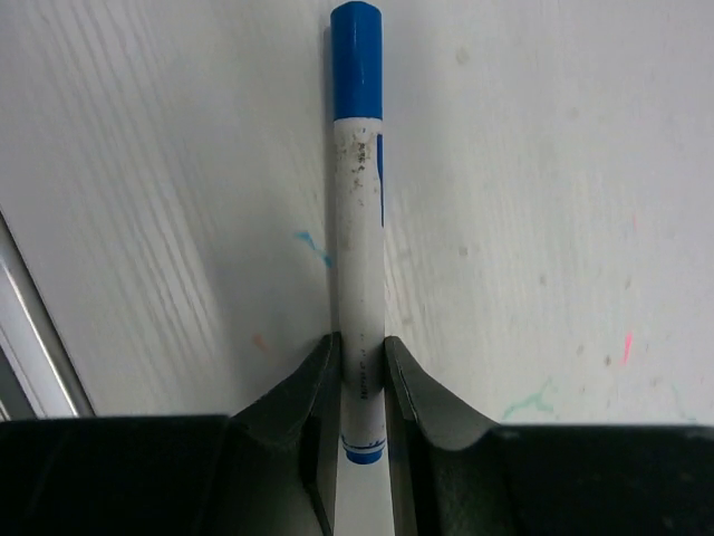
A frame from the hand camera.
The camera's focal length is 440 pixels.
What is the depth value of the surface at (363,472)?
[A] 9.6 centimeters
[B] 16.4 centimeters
[B] 16.4 centimeters
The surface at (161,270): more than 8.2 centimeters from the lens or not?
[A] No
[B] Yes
[B] Yes
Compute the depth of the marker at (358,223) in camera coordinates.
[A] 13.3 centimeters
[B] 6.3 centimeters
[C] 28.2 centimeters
[A] 13.3 centimeters
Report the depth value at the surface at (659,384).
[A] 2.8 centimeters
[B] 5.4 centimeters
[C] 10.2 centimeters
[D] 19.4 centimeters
[D] 19.4 centimeters
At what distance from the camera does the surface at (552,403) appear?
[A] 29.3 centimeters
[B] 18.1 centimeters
[B] 18.1 centimeters
